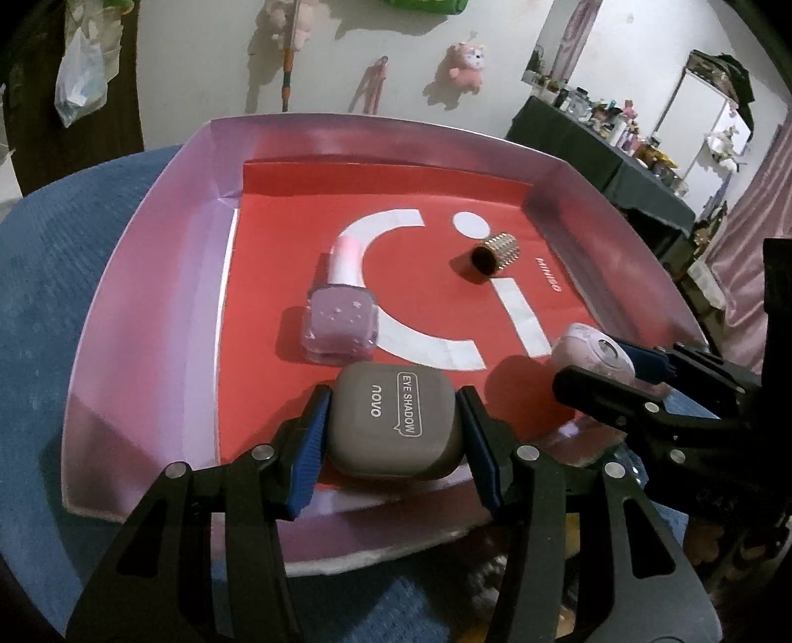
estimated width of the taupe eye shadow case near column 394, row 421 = 0.047 m.
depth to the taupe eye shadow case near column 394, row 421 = 0.100 m.
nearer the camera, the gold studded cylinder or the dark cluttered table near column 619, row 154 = The gold studded cylinder.
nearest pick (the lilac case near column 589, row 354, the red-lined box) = The red-lined box.
